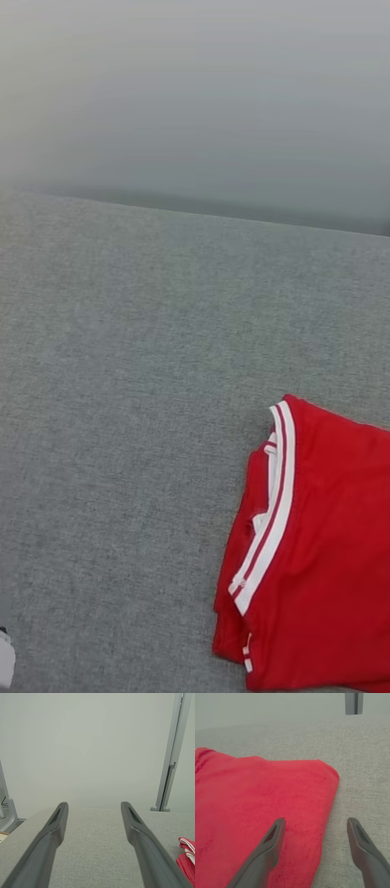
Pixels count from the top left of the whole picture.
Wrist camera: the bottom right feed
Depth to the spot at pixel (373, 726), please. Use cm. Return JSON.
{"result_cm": 23.5}
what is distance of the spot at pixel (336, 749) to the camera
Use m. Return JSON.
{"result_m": 0.208}
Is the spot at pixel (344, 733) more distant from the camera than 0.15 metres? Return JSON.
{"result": true}
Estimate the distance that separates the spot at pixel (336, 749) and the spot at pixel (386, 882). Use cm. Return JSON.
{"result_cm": 18.0}
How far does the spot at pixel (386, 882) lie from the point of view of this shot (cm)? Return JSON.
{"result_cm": 5.6}
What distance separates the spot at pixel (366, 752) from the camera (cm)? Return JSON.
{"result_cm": 18.9}
